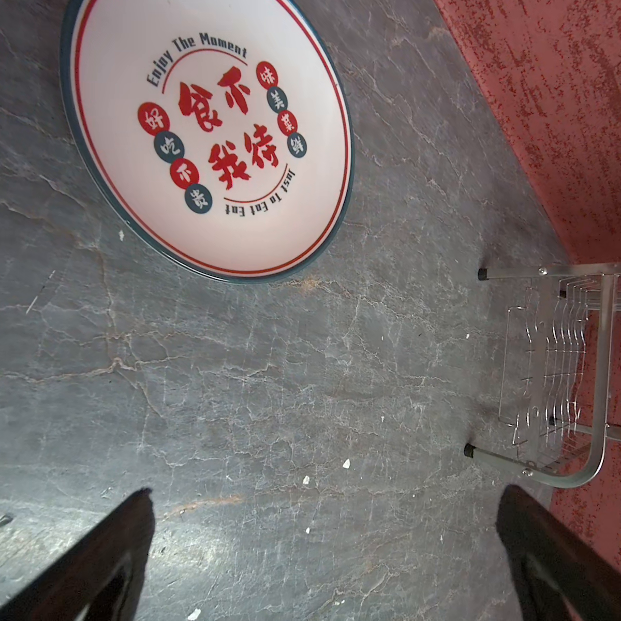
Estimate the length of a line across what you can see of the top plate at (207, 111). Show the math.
Actual size ≈ 19.5 cm
Opposite edges: (75, 140), (351, 140)
Apparent size = 351 - 75 = 276 px
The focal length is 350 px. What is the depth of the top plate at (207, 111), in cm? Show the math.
Depth = focal length * actual size / apparent size = 350 * 19.5 / 276 = 24.7 cm
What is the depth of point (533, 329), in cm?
61.2
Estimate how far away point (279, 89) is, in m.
0.270
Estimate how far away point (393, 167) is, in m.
0.365
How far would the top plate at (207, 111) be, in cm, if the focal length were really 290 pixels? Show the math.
Depth = focal length * actual size / apparent size = 290 * 19.5 / 276 = 20.5 cm
